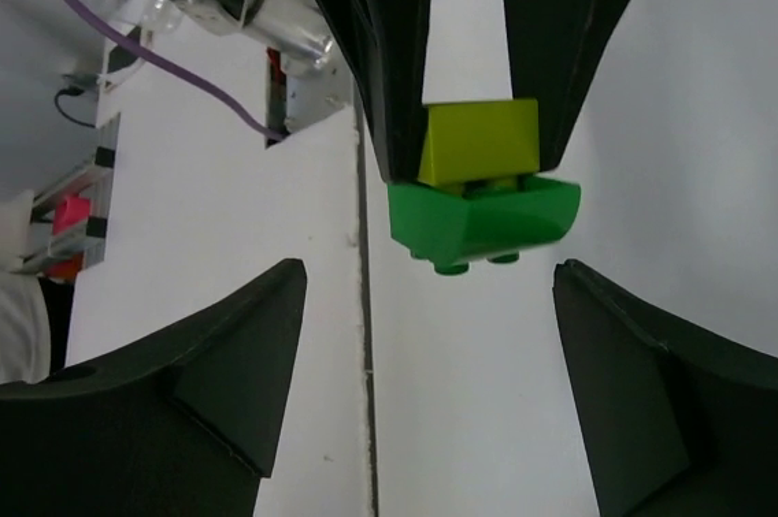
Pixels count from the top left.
The side of the gripper that the yellow-green brick is on is the right.
Only counting the approach direction, the yellow-green brick is forward of the fingertip plane by 0.6 inches.
